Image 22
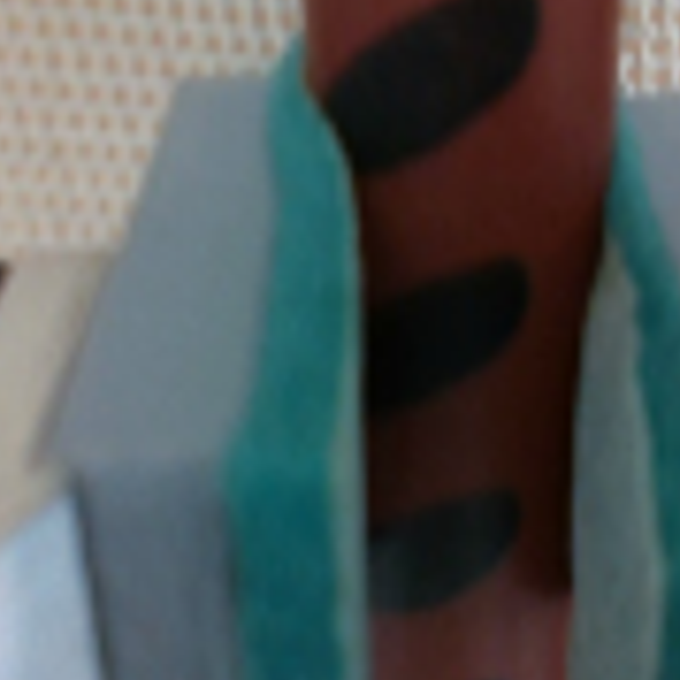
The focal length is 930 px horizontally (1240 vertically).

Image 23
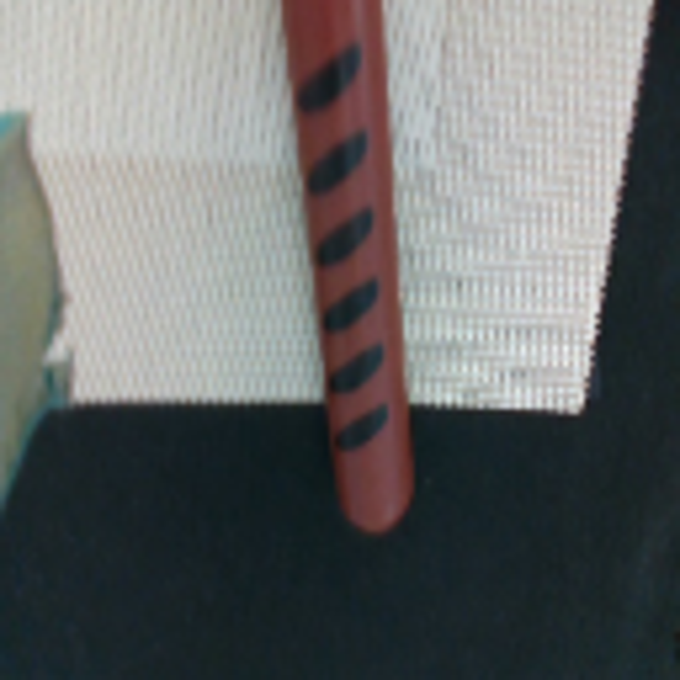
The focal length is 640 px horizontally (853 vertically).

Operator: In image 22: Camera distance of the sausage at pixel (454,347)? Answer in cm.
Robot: 8.0
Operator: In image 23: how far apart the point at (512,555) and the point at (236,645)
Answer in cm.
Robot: 6.6
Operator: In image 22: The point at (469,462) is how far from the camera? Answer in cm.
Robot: 8.3
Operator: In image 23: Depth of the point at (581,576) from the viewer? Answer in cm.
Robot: 14.9
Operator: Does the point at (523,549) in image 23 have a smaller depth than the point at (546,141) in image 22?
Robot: no
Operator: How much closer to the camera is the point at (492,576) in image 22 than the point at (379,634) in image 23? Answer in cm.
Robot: 6.6
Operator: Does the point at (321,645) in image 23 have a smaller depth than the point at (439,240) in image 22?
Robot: no
